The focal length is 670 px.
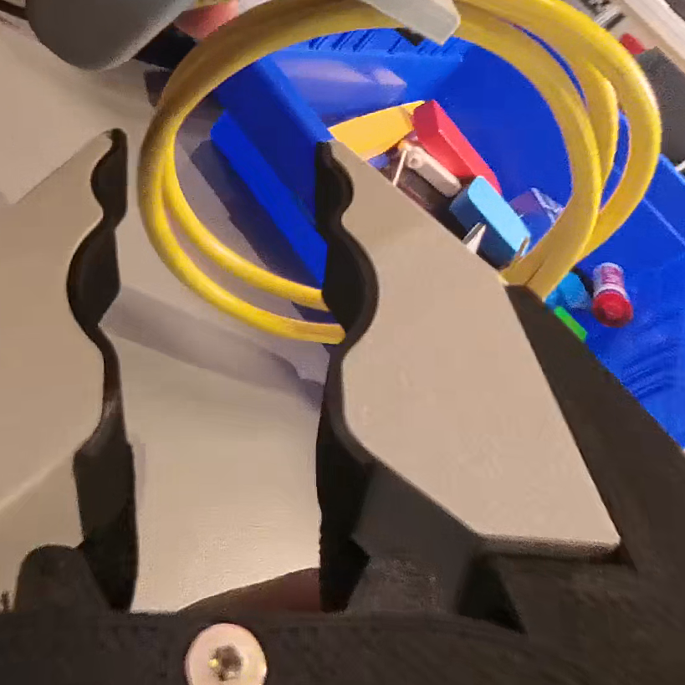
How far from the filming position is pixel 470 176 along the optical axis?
0.442 m

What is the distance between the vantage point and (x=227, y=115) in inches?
10.72

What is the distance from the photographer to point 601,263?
1.636ft

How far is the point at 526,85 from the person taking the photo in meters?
0.469

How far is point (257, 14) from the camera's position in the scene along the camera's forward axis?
4.69 inches

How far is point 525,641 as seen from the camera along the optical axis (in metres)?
0.062

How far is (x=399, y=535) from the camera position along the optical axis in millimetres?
76

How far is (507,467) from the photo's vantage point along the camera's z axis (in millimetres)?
78
